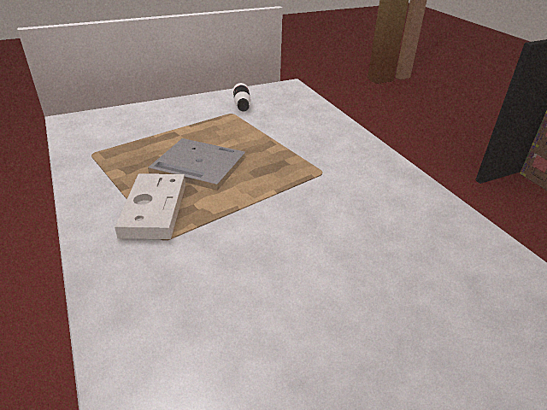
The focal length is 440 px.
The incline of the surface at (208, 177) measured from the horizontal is 2 degrees.
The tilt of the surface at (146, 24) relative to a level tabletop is 89 degrees.
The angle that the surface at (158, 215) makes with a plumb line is 90 degrees.
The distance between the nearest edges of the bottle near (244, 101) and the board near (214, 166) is 8 in.
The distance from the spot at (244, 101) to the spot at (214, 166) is 11 in.
